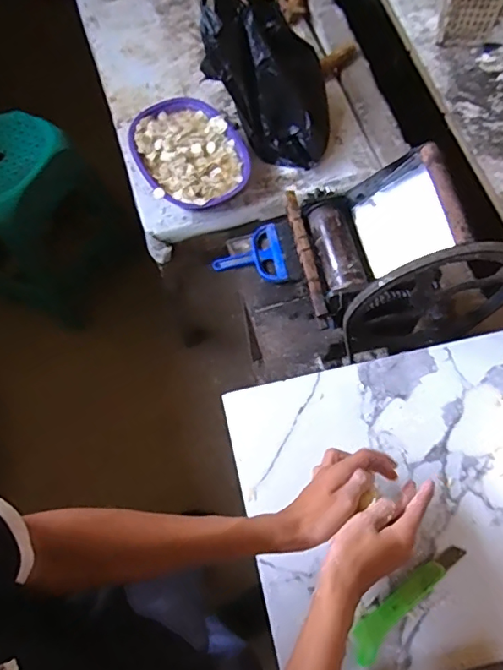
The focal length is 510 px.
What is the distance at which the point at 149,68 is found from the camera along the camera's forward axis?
137.4 cm

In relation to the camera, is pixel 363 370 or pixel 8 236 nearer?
pixel 363 370

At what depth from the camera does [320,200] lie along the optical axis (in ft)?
2.678

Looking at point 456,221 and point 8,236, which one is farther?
point 8,236

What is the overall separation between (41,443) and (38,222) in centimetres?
80.8

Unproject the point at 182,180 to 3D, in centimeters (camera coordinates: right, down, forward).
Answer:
(-14.5, -31.9, 110.1)

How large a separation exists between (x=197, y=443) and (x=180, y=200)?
993 mm

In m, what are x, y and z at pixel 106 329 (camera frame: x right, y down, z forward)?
(-0.516, -0.009, 1.818)

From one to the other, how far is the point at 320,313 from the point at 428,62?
2.916 feet

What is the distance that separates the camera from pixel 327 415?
671 millimetres

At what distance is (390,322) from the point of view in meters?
0.771

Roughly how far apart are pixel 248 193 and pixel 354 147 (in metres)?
0.279

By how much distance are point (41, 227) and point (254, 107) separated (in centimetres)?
86.8

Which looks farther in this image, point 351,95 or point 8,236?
point 8,236

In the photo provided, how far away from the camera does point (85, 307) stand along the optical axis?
70.74 inches

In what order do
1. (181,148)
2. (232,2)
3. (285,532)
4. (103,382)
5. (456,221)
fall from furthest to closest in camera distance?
(103,382), (181,148), (232,2), (456,221), (285,532)

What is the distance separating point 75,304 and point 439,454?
1461 millimetres

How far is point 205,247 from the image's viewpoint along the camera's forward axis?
1.210 metres

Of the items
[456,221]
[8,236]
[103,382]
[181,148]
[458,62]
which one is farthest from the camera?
[103,382]

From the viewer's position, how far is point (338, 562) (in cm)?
45.1

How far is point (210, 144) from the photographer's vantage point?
45.39 inches

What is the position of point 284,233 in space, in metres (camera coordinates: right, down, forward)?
(0.068, -0.204, 1.069)

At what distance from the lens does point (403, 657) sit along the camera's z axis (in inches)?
21.03
